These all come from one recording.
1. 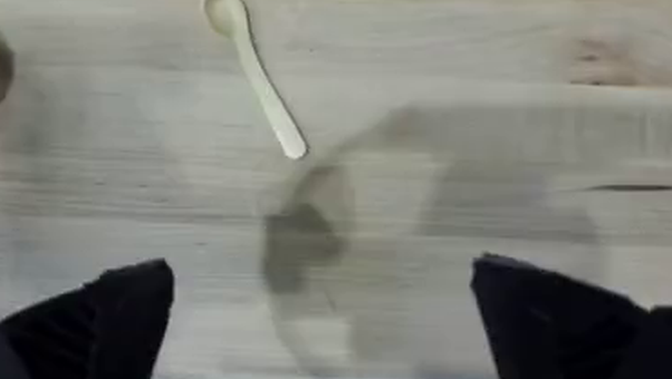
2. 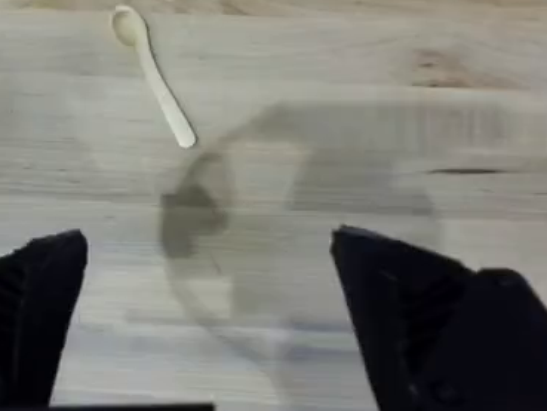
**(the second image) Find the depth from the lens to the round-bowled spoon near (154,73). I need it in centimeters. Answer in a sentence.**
The camera sees the round-bowled spoon near (154,73) at a depth of 38.0 centimeters.

